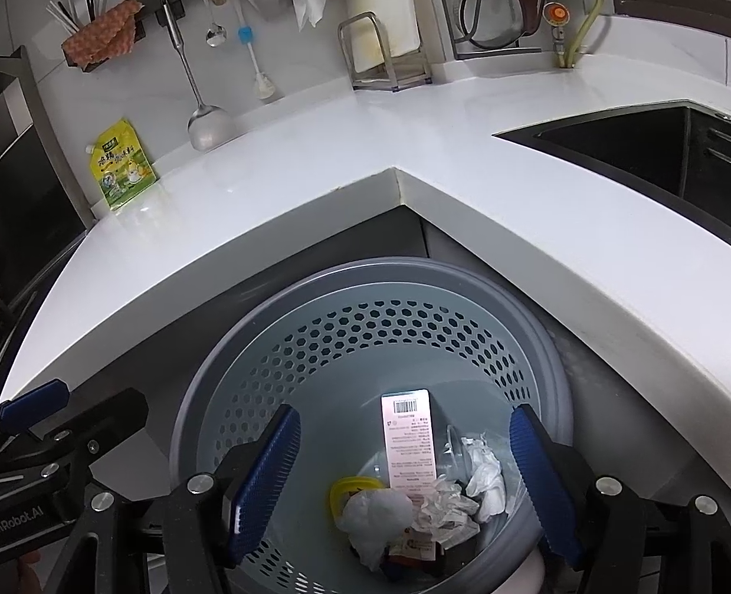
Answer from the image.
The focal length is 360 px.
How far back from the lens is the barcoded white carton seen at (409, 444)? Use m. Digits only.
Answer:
0.357
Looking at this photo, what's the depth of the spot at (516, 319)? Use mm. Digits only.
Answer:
208
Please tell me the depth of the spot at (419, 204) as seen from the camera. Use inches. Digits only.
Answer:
10.6
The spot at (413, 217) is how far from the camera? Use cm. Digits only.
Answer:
32.4
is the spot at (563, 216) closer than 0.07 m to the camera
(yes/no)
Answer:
no
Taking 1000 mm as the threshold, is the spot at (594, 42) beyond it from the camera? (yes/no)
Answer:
no
